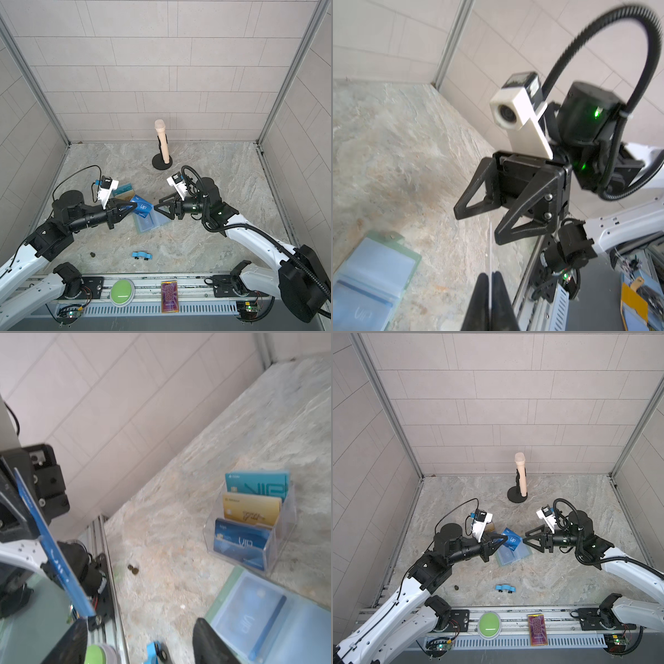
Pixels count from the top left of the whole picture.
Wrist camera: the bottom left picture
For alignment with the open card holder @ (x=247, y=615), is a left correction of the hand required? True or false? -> False
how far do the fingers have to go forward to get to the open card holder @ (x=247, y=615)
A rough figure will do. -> About 0.11 m
